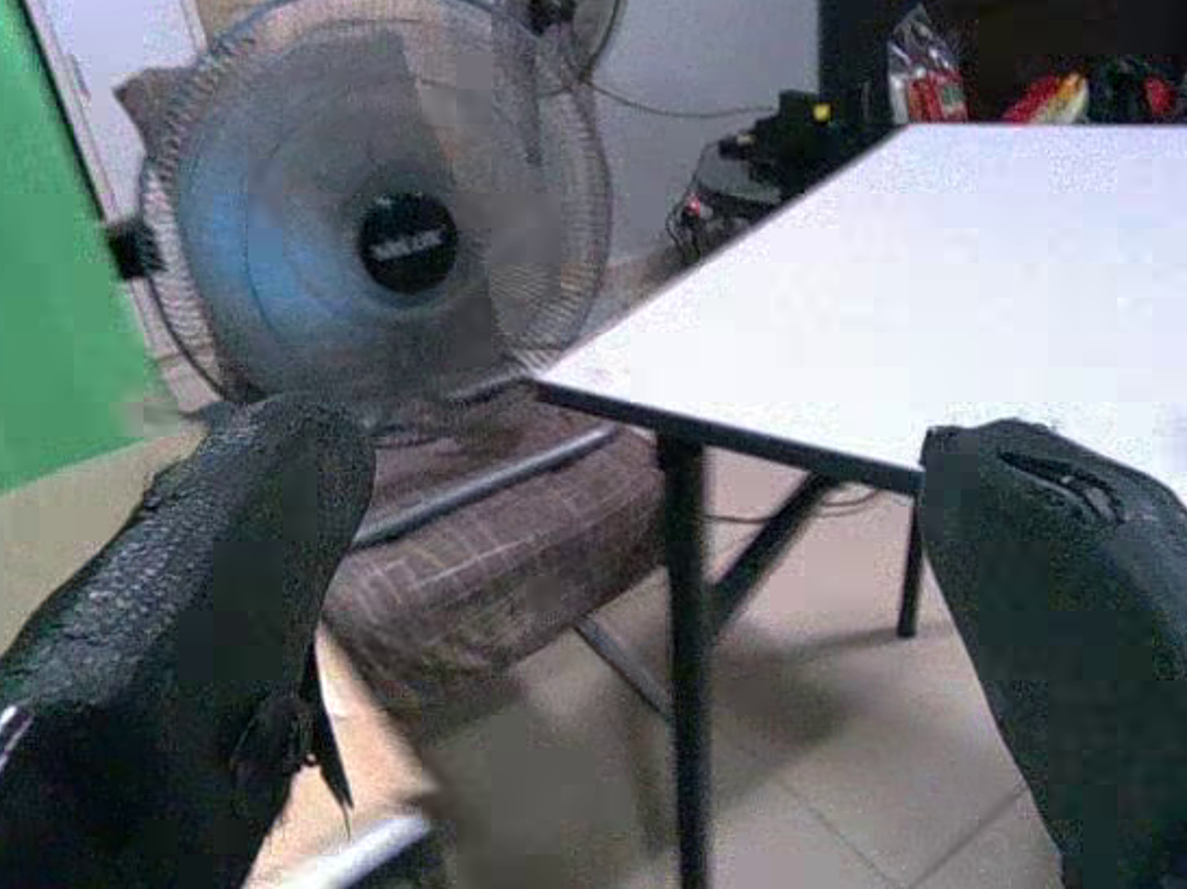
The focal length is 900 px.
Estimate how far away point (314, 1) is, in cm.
74.3
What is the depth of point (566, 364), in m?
0.538
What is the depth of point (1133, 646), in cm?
6.6
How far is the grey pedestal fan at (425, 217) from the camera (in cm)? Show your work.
Actual size ≈ 42.1 cm
Opposite edges: (160, 139), (602, 270)
Apparent size = sqrt((602 - 160)^2 + (270 - 139)^2) = 461 px
Distance = focal length * actual size / apparent size = 900 * 42.1 / 461 = 82.2 cm
